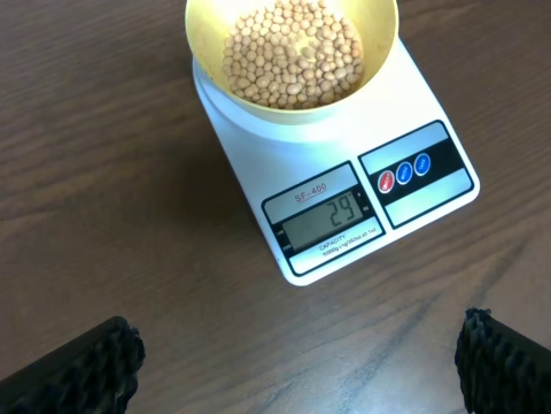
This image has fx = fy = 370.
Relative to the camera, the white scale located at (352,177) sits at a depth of 25.3 centimetres.
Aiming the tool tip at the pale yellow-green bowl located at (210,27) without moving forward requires 5.5 centimetres to the left and 7.1 centimetres up.
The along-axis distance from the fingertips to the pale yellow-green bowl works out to 18.0 centimetres.
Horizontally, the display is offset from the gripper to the right.
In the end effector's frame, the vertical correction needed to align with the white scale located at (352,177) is 2.1 centimetres down.
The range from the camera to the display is 24.9 centimetres.
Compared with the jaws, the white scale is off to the right.
